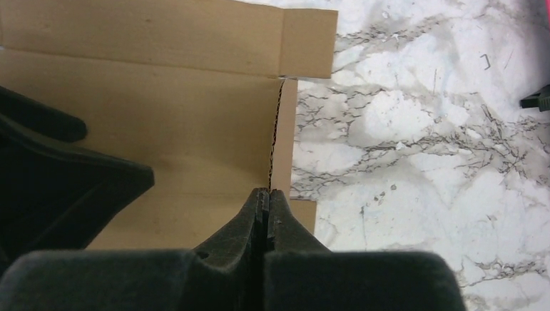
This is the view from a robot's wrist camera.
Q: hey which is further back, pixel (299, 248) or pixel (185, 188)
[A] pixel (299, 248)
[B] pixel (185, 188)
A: [B] pixel (185, 188)
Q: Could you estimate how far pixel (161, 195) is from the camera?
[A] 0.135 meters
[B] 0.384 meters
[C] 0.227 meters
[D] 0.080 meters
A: [C] 0.227 meters
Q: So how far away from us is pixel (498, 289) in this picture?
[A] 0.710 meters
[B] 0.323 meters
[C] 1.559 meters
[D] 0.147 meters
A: [B] 0.323 meters
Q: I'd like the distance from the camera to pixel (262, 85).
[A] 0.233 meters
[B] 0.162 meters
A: [A] 0.233 meters
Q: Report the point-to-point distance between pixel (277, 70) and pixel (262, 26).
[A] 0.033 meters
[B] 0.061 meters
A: [A] 0.033 meters
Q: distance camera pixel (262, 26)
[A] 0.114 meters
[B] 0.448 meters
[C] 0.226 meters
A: [C] 0.226 meters
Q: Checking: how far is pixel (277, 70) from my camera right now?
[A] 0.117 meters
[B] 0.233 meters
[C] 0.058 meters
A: [B] 0.233 meters
